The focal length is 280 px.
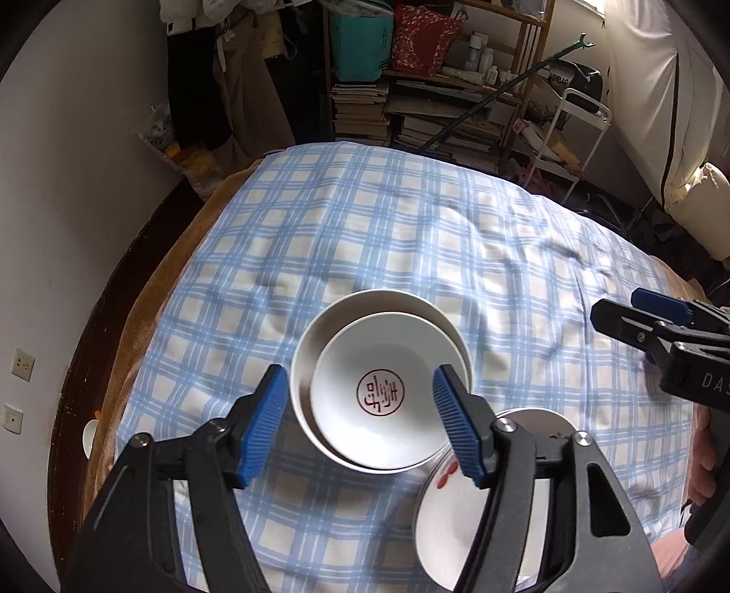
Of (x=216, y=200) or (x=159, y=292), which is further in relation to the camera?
(x=216, y=200)

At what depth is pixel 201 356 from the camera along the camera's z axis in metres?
0.263

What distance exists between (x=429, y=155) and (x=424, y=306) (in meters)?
0.949

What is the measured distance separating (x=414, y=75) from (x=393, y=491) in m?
1.022

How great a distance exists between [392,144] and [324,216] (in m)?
0.799

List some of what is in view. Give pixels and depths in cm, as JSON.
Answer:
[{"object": "tan-brown blanket", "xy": [150, 292], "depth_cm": 38.1}, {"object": "inner bowl", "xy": [388, 401], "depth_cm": 22.0}, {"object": "outer bowl", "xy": [320, 337], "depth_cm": 20.3}]

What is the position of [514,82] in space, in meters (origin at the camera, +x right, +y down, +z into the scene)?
(0.477, -0.666, 0.584)

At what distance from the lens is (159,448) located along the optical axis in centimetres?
6.0

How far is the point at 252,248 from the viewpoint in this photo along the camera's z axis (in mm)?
331

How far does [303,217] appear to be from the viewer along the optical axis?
0.346 m

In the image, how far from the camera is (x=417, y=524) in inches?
6.27

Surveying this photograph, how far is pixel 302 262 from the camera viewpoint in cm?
31.0

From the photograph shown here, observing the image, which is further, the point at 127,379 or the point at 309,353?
the point at 127,379

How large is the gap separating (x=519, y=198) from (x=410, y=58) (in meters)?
0.653

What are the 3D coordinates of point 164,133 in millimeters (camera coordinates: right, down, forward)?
(-638, -533, 632)

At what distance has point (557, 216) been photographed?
37.3 centimetres

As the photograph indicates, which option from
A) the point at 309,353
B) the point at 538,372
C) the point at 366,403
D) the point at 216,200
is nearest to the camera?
the point at 309,353

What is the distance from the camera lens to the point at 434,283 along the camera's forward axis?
0.291 meters
